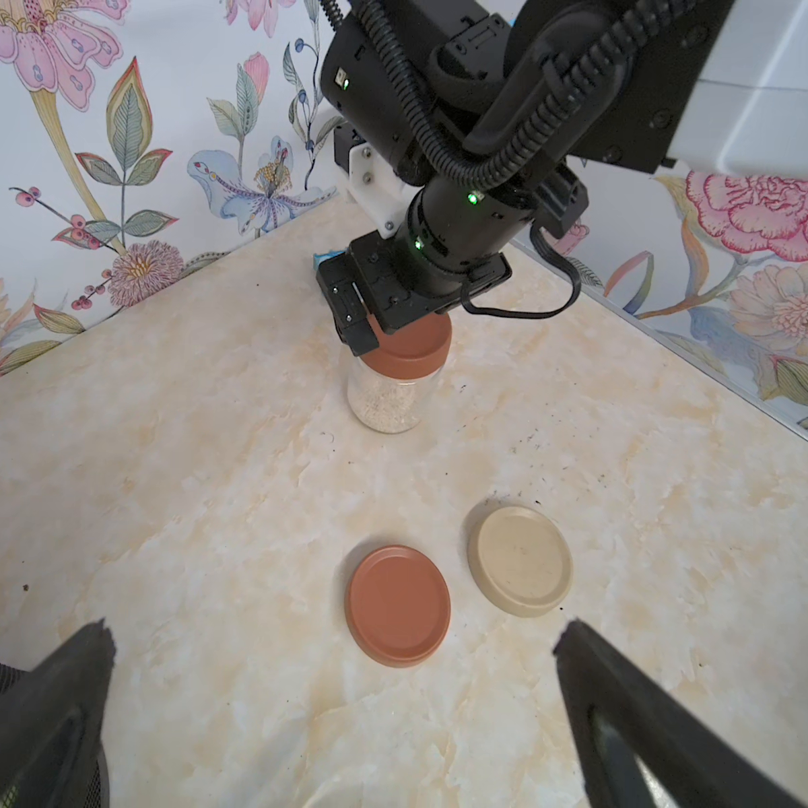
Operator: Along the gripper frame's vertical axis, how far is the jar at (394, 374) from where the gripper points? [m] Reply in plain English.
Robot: In gripper coordinates, the vertical correction needed to align with the jar at (394, 374) is 0.065 metres down.
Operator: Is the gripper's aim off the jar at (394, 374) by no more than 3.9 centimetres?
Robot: no
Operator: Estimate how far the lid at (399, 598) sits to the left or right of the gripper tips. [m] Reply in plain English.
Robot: The sideways correction needed to align the end effector with the lid at (399, 598) is 0.049 metres right.
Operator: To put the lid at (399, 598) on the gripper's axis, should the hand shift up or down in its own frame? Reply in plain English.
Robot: To aim directly at the lid at (399, 598), the end effector must shift, in its own frame, down.
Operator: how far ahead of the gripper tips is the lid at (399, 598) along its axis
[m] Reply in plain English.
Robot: The approach-axis offset between the TCP and the lid at (399, 598) is 0.187 metres.
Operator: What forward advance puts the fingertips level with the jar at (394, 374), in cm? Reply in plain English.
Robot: To be level with the jar at (394, 374), the gripper must still advance 27.3 centimetres.
